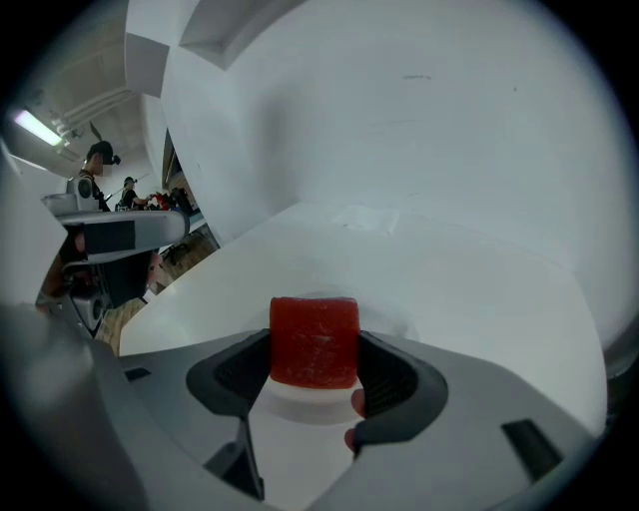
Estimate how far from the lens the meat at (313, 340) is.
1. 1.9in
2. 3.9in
2

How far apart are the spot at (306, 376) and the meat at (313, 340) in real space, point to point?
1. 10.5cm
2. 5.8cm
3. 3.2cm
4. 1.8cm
3

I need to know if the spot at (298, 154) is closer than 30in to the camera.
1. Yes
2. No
1

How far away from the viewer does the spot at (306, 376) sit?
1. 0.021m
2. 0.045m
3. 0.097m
3

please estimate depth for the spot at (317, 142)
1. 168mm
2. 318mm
2

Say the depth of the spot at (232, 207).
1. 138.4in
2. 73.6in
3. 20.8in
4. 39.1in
3

